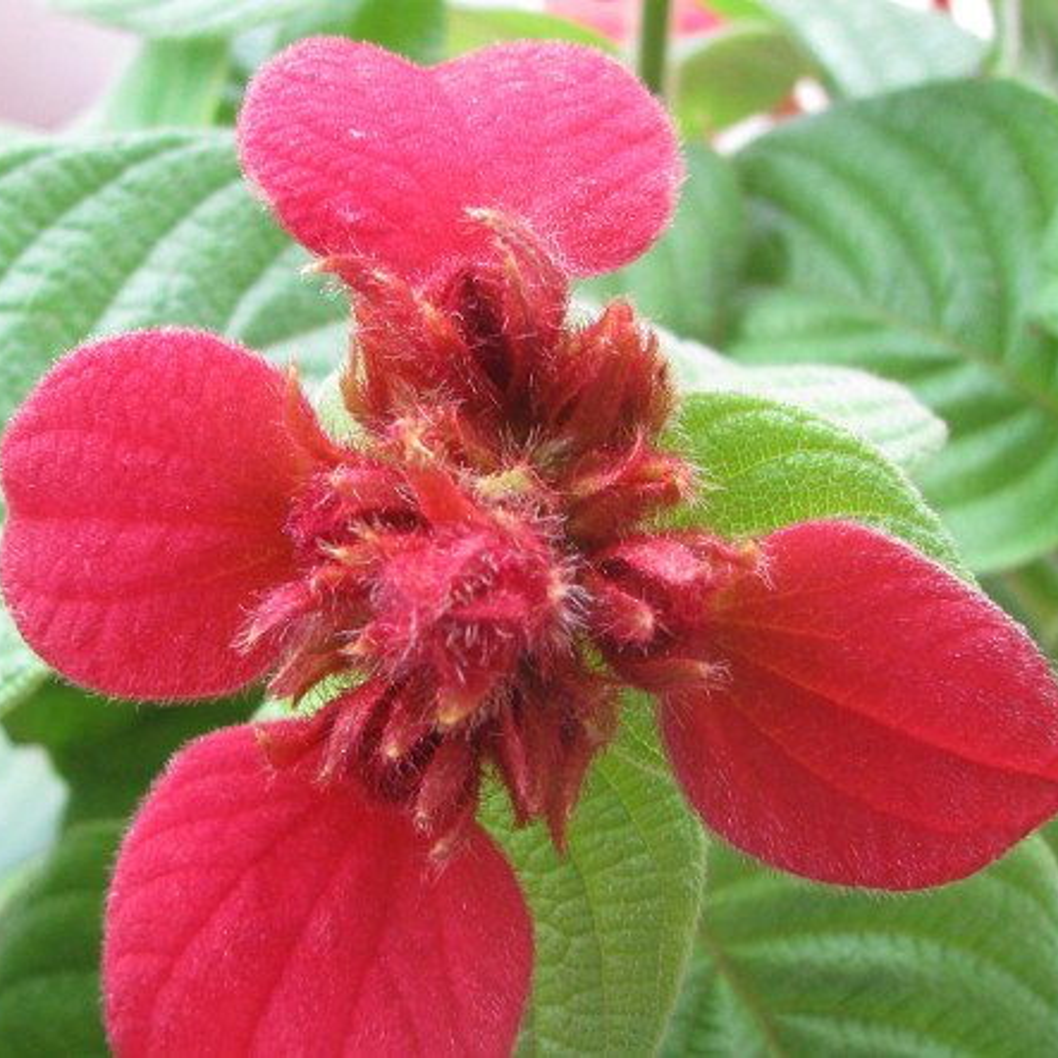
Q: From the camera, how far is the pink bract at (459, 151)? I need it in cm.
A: around 27.3 centimetres
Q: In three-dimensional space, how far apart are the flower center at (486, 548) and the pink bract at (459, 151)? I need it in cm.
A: around 5.5 centimetres
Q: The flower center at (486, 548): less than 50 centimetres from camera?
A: yes
